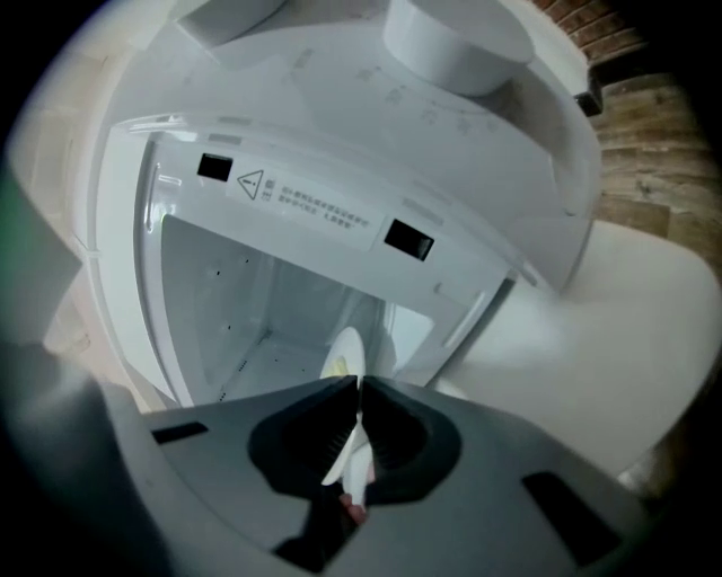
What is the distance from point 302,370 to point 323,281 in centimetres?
20.3

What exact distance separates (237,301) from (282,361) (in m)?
0.171

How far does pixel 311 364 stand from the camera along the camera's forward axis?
0.365 metres

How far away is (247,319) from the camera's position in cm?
29.9

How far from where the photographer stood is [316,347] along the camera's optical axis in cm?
40.9

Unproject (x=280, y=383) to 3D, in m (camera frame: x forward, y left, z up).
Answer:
(0.295, 0.162, -0.190)

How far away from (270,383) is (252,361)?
2.42 inches

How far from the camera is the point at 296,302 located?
361mm

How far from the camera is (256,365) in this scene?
0.982ft

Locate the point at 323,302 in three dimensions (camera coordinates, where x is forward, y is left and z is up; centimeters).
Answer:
(36.5, 8.4, -3.1)

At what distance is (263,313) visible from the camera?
349 mm

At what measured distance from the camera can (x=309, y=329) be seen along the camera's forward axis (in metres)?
0.393

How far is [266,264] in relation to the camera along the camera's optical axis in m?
0.295

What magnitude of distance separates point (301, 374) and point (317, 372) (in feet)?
0.118

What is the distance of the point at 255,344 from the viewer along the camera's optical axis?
1.088ft

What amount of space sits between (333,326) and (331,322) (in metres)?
0.011

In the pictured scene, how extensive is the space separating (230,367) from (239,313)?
0.334 ft

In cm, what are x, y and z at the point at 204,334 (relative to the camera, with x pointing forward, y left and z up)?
(18.2, 21.6, -6.3)
